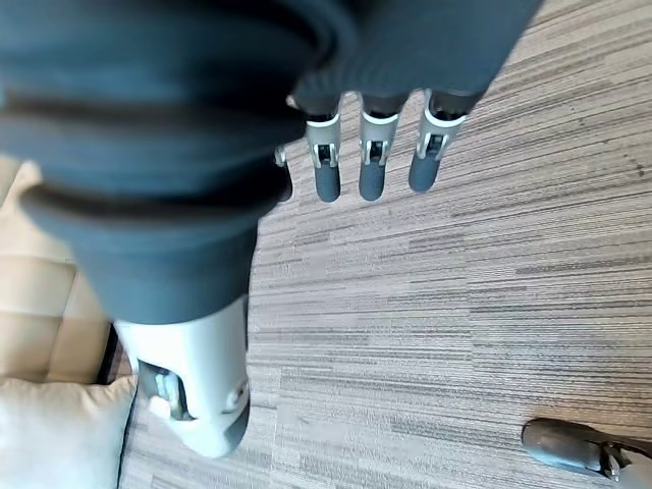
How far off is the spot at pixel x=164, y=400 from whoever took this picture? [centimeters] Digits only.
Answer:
6.6
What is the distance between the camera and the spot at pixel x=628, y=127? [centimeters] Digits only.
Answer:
53.4
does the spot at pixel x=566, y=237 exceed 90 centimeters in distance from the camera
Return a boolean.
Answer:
false
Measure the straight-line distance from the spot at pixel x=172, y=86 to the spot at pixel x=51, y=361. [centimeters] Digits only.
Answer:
136.1
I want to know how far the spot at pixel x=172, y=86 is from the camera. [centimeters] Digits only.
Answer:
4.0
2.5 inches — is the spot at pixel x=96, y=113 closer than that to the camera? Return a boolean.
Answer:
true
